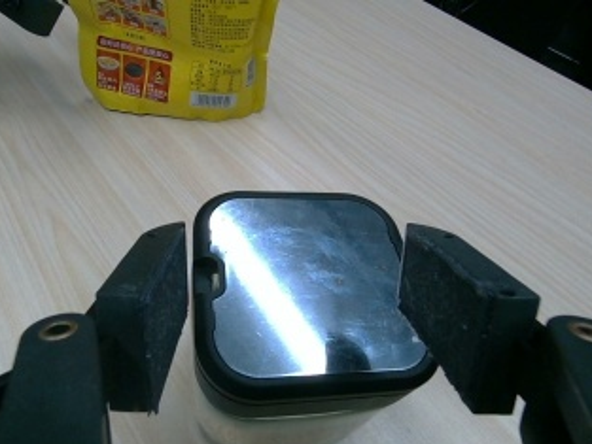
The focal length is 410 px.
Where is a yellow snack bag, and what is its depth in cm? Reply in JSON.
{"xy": [174, 51], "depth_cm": 27.5}
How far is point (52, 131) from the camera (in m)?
0.282
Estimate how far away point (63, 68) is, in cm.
32.9
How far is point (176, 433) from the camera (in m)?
0.176
